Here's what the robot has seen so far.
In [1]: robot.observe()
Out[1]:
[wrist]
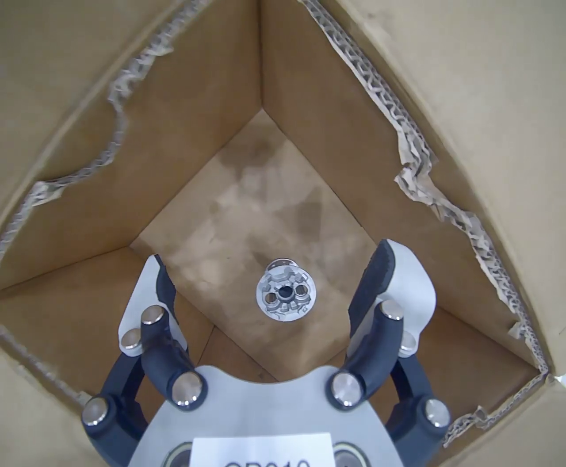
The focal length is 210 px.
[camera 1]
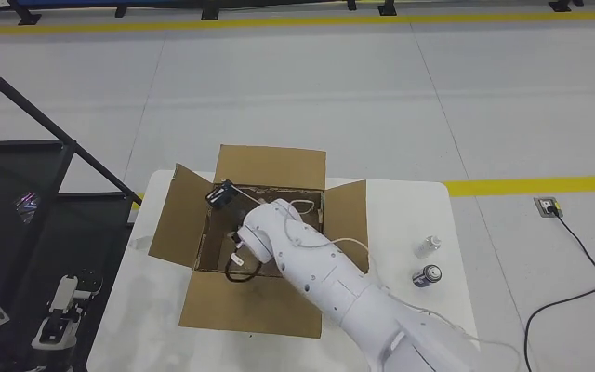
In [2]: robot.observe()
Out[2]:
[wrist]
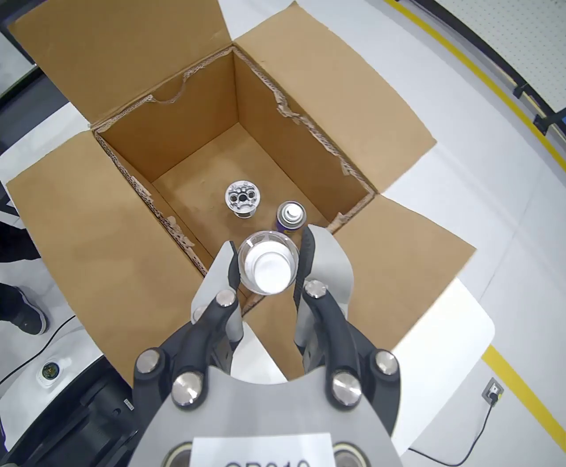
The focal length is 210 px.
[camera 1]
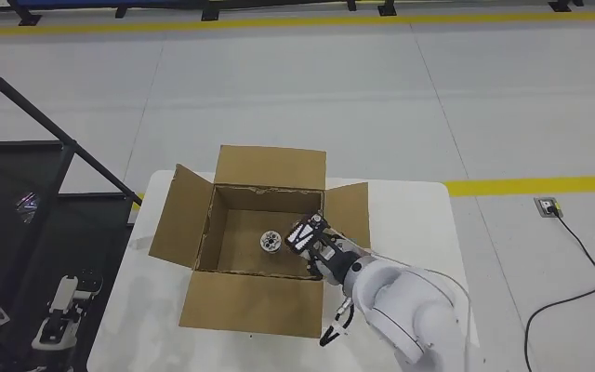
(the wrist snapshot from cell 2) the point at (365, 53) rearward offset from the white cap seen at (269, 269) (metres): 1.27
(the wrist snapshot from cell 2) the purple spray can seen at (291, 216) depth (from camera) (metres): 0.31
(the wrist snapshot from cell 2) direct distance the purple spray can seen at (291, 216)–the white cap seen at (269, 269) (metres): 0.21
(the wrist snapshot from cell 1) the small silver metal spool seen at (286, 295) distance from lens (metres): 0.21
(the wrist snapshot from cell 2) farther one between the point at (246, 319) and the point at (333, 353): point at (246, 319)
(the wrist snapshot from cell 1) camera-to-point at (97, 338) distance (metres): 0.15
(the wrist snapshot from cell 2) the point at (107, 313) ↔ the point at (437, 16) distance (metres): 2.54
